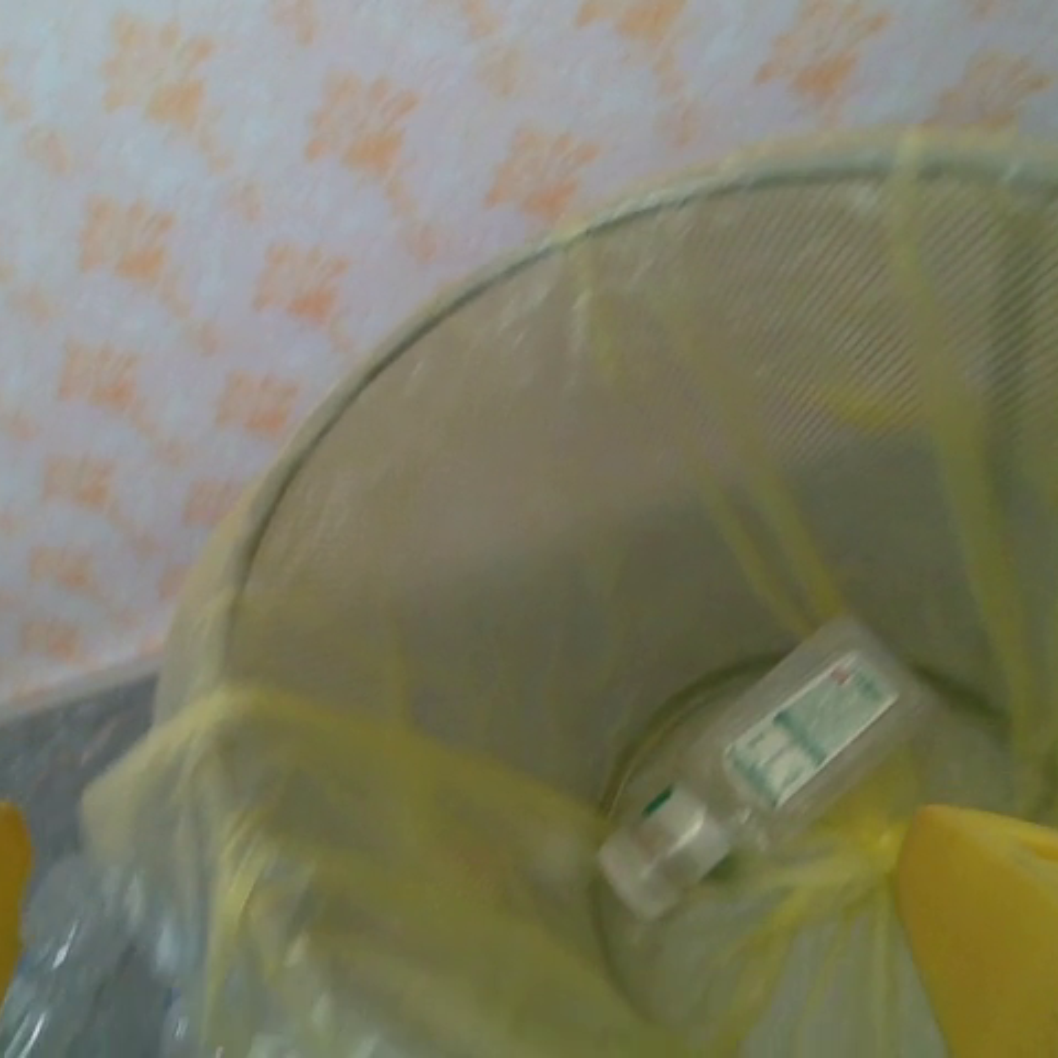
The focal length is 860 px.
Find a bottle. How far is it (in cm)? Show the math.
Location: (829, 715)
Endpoints: (619, 894), (892, 660)
Span in pixels = sqrt((892 - 619)^2 + (894 - 660)^2) = 360 px
True span: about 16.1 cm
Depth = focal length * true span / span in pixels = 860 * 16.1 / 360 = 38.5 cm
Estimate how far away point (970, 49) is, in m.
0.406
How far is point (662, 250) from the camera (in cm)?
29.0
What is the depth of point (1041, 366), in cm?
24.6
